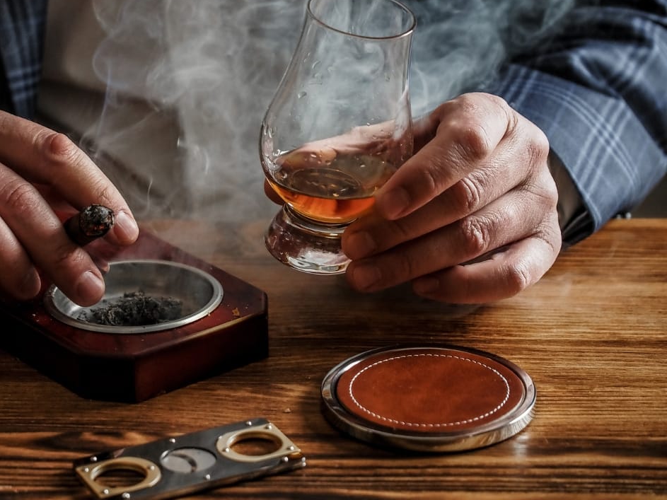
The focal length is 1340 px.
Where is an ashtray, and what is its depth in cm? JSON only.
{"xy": [142, 344], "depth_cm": 56.6}
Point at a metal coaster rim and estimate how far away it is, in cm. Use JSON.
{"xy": [424, 437], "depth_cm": 52.7}
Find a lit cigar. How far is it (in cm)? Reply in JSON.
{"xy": [89, 223], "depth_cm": 56.3}
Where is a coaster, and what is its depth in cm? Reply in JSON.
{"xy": [428, 397], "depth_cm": 55.9}
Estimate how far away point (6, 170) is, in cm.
59.7
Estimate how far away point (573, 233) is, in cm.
73.4
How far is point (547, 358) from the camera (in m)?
0.604
